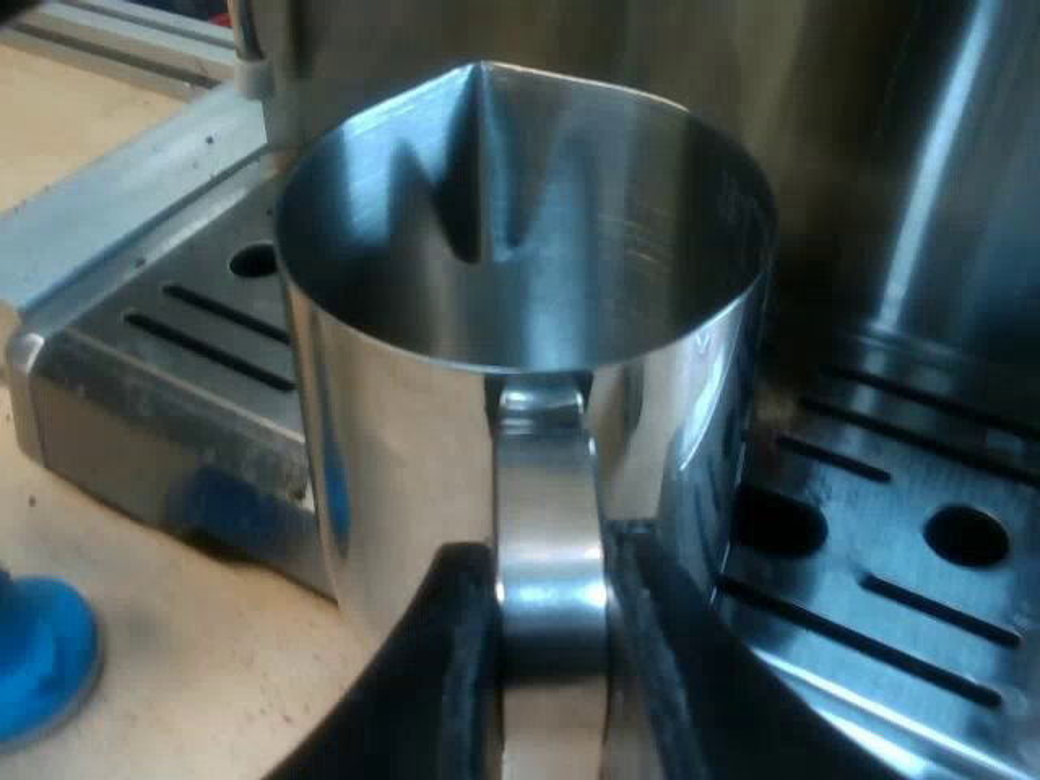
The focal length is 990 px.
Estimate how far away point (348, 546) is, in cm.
18.6
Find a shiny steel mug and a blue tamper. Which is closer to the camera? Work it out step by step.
Shiny steel mug: pixel (520, 309), depth ~ 23.3 cm
Blue tamper: pixel (41, 650), depth ~ 26.9 cm
Compare the depths: 23.3 < 26.9
Answer: shiny steel mug
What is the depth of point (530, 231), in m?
0.22
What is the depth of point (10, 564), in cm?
31.0
